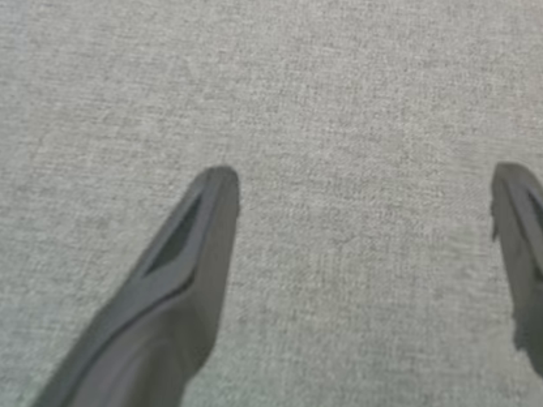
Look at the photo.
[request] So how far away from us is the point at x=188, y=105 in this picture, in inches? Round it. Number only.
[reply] 7
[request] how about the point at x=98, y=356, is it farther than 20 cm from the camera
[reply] no
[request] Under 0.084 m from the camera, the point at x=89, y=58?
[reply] no
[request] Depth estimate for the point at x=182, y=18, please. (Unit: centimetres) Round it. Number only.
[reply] 20
